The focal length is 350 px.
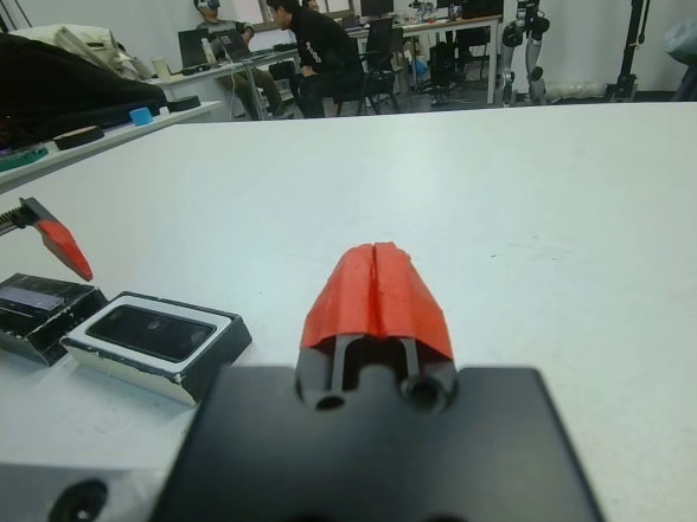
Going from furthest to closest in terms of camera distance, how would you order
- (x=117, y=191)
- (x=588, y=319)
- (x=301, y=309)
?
(x=117, y=191)
(x=301, y=309)
(x=588, y=319)

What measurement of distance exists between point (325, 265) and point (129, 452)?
0.17 metres

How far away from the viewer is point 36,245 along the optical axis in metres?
0.43

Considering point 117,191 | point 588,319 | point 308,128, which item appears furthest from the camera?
point 308,128

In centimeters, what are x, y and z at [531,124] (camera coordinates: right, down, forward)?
(26.6, -19.7, 51.0)

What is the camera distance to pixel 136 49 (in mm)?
2935

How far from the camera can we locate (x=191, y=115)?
121.0cm

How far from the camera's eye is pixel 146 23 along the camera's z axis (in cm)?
297.8

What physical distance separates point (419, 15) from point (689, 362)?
3945mm

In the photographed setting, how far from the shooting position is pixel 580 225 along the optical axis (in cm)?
26.2

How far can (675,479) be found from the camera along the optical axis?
0.363ft

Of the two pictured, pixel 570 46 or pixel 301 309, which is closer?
pixel 301 309

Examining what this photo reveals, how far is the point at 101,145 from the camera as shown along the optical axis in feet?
3.17

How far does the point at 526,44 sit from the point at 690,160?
2.92m

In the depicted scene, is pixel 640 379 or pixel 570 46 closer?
pixel 640 379

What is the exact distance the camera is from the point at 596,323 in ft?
0.58

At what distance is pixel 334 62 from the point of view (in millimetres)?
2390

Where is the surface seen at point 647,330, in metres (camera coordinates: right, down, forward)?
(0.153, 0.035, 0.168)

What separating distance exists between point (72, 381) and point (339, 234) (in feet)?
0.69

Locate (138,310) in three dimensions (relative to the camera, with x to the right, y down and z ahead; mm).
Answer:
(-132, 32, 230)

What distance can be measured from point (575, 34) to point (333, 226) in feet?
11.21

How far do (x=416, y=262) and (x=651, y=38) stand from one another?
347.8 cm

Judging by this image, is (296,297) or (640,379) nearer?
(640,379)
